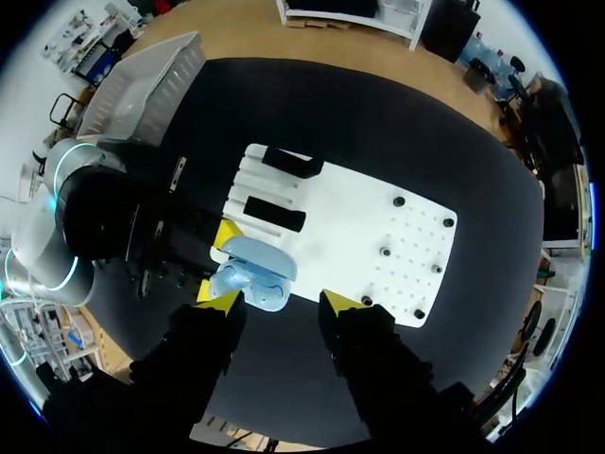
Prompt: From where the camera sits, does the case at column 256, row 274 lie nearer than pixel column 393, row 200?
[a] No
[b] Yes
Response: b

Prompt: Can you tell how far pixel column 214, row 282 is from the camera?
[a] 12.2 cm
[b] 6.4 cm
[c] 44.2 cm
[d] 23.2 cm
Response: a

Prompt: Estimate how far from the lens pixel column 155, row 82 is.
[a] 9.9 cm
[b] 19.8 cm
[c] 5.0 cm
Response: b

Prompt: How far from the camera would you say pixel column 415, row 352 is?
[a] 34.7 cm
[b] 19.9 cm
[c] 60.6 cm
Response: b

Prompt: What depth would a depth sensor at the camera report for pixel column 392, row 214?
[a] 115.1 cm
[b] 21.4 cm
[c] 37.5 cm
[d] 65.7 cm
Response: b

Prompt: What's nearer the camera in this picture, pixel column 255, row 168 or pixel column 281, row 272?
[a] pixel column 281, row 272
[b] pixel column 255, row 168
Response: a

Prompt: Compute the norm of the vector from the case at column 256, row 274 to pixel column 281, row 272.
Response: 2.0 cm.

